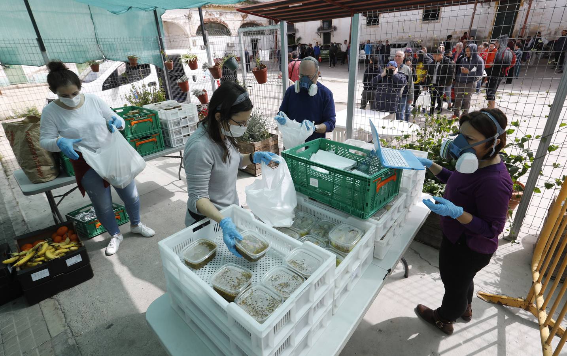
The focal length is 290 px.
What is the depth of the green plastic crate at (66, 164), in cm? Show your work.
Edge pixels: (60, 152), (68, 176)
True span ≈ 29.8 cm
Span in the image = √((68 − 60)² + (176 − 152)²) = 25 px
Depth = focal length × true span / span in the image = 290 × 29.8 / 25 = 345.7 cm
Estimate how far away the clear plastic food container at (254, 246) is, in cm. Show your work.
Edge pixels: (240, 233), (264, 255)
True span ≈ 17.1 cm
Span in the image = √((264 − 240)² + (255 − 233)²) = 33 px
Depth = focal length × true span / span in the image = 290 × 17.1 / 33 = 150.3 cm
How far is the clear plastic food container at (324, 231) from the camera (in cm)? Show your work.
Edge pixels: (310, 230), (329, 238)
True span ≈ 13.6 cm
Span in the image = √((329 − 310)² + (238 − 230)²) = 21 px
Depth = focal length × true span / span in the image = 290 × 13.6 / 21 = 187.8 cm
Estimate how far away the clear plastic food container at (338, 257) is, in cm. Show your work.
Edge pixels: (324, 248), (345, 256)
True span ≈ 13.0 cm
Span in the image = √((345 − 324)² + (256 − 248)²) = 22 px
Depth = focal length × true span / span in the image = 290 × 13.0 / 22 = 171.4 cm
